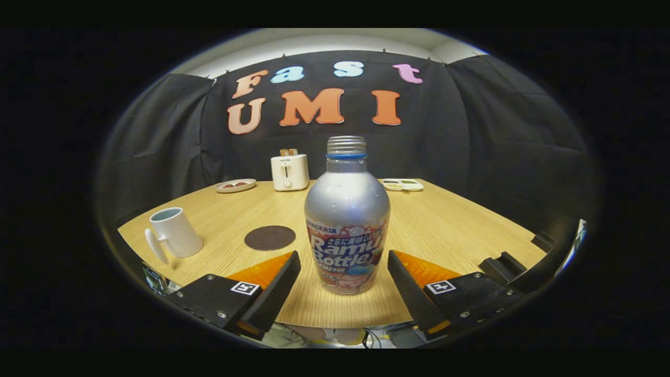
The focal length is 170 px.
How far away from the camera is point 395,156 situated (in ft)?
2.556

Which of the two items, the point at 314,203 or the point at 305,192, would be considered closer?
the point at 314,203

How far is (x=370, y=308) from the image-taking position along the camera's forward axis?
0.134 m

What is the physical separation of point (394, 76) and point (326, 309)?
98.6 centimetres

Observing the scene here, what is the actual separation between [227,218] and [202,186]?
1.845ft

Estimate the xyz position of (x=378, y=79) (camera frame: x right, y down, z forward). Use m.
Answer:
(0.188, -0.644, 0.636)

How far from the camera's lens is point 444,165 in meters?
0.763

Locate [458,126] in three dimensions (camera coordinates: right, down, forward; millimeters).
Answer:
(624, -417, 675)

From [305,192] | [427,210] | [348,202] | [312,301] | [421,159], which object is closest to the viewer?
[348,202]

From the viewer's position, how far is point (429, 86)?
619 mm

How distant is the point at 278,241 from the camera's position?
10.58 inches

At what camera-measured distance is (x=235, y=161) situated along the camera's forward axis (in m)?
0.794

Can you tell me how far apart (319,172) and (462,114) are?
86.5 cm

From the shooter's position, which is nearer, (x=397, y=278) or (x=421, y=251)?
(x=397, y=278)

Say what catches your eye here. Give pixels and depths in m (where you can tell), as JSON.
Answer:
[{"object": "round plate", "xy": [235, 185]}, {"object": "oblong tray", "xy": [402, 184], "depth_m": 0.595}, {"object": "bottle", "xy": [346, 209], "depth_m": 0.106}]

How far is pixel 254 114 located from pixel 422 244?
0.927m

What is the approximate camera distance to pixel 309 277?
18.3cm

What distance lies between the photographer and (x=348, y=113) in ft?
2.336
